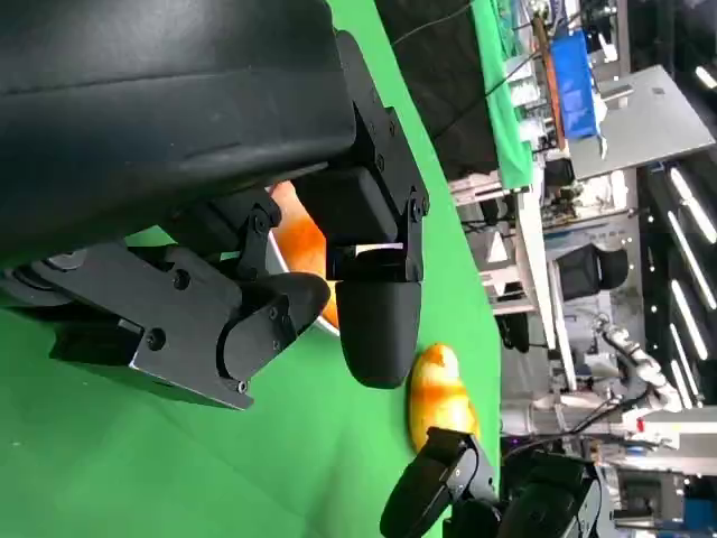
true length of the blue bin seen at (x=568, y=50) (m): 0.24
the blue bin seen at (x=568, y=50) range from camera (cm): 99
